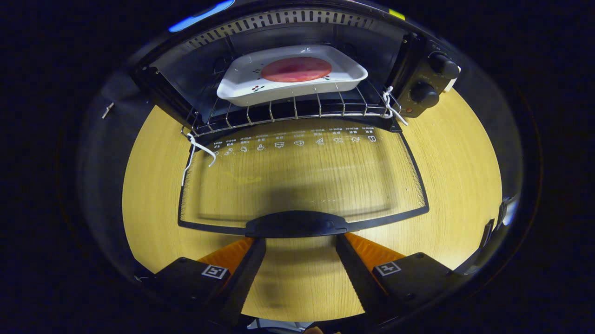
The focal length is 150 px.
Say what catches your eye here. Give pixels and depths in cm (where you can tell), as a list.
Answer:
- wire rack [293,111]
- door handle [297,223]
- wooden table [455,157]
- white dish [242,88]: 13.1 cm
- toaster oven [424,73]

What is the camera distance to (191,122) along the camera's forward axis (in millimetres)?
134

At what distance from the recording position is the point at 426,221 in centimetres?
15.0

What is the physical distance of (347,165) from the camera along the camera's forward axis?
0.17m

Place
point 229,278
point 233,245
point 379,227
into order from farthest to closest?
point 379,227, point 233,245, point 229,278

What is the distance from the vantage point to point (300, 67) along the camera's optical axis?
0.14 m

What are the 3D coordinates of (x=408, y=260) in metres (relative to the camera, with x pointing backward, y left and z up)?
(-0.062, -0.068, -0.064)

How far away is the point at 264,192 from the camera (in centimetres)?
16.9

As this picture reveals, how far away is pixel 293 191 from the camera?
169 millimetres

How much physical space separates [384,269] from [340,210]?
100 mm

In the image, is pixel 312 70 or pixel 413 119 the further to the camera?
pixel 413 119

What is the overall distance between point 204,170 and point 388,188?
0.24 meters

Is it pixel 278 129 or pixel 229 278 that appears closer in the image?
pixel 229 278

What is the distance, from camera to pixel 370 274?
6.6cm

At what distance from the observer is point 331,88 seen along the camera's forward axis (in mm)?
123

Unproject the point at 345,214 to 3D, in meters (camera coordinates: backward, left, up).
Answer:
(-0.158, -0.048, -0.053)

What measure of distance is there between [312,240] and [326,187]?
70 millimetres

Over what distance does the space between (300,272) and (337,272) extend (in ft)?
0.14
